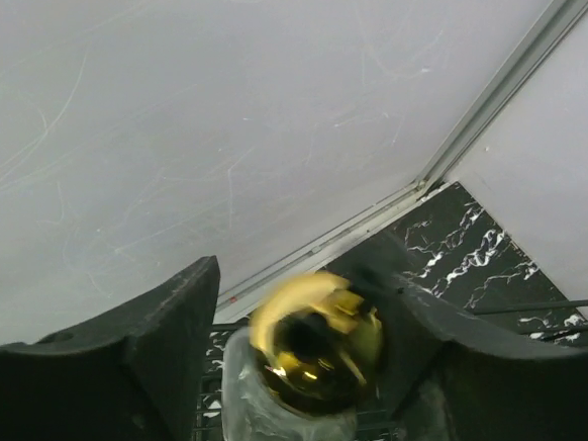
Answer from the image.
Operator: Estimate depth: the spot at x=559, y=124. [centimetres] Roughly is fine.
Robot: Approximately 48 cm.
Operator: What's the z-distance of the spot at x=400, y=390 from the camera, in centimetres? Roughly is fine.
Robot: Close to 11 cm.
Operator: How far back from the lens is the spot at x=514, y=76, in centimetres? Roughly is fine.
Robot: 48 cm.
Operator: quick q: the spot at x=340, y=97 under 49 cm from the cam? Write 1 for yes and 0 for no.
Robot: 1
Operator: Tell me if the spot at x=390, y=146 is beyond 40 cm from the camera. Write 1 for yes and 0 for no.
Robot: 1
